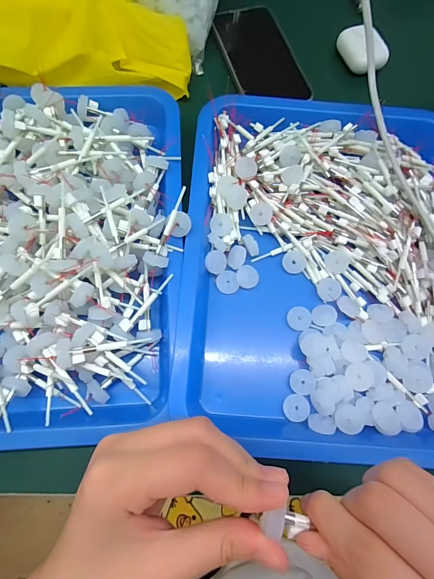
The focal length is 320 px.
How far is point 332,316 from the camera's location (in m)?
0.28

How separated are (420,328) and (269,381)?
0.14 m

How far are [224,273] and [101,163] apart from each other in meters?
0.14

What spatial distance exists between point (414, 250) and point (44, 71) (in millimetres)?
393

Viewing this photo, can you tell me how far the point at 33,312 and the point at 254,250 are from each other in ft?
0.62

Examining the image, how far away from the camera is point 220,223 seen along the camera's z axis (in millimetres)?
298

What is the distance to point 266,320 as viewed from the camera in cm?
28.8

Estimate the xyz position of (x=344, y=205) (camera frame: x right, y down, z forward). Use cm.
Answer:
(11.9, -7.8, 30.0)

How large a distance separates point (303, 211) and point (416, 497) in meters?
0.23

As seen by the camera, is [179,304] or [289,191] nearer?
[179,304]

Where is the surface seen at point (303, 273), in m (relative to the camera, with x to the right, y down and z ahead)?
(0.081, -0.015, 0.299)

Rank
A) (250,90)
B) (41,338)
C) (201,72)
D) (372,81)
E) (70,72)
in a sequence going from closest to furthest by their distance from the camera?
(41,338)
(372,81)
(70,72)
(201,72)
(250,90)

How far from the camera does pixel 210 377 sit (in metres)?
0.27

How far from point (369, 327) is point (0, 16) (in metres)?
0.43

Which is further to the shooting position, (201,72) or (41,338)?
(201,72)

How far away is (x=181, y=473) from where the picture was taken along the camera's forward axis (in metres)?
0.13

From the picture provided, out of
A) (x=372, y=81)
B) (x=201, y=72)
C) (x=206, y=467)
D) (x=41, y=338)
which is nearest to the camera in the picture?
(x=206, y=467)

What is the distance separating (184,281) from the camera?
0.869ft

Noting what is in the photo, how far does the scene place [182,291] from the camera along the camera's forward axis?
0.862ft

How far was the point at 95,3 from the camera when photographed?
0.32 m

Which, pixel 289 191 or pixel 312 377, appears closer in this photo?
pixel 312 377

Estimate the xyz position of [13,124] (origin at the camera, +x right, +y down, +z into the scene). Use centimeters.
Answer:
(-16.8, -13.6, 26.4)

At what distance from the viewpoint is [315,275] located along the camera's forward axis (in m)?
0.30
